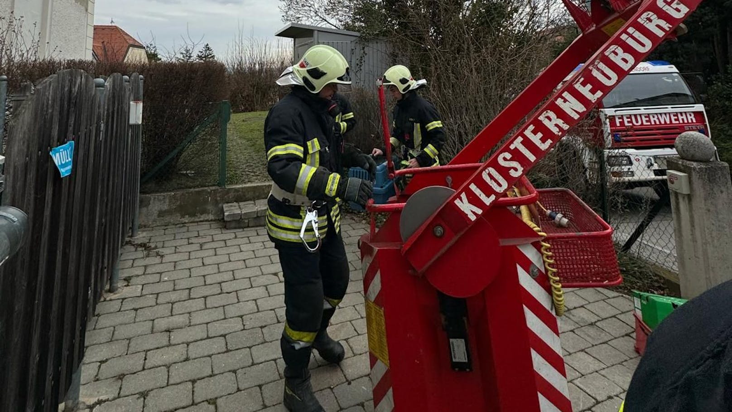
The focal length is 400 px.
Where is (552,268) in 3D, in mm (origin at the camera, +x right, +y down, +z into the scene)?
(801, 268, 1732)

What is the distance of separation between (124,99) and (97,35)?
3527 cm

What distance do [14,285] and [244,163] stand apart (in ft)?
21.8

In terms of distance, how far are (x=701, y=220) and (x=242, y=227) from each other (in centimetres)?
518

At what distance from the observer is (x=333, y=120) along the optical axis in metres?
2.55

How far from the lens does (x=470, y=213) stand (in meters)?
1.55

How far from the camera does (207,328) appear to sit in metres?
3.34

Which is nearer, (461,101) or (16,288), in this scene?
(16,288)

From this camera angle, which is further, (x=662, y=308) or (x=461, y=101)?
(x=461, y=101)

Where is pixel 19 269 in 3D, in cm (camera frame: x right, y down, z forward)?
(-133, 24, 155)

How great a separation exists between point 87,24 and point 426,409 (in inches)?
642

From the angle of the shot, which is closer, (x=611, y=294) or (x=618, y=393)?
(x=618, y=393)

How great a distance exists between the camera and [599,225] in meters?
2.06

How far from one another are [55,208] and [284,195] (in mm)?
1090

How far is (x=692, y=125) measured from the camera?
6.85 m

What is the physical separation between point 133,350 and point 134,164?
2.73 meters

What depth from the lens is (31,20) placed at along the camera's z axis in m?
10.6

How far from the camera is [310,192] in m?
2.03

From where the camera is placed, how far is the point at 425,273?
1.65 m

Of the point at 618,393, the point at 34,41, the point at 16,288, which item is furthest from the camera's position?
the point at 34,41

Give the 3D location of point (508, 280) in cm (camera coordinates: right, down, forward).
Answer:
(57, 30, 162)

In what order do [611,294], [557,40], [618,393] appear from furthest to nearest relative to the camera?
[557,40] → [611,294] → [618,393]

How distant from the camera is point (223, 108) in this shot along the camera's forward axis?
620 cm
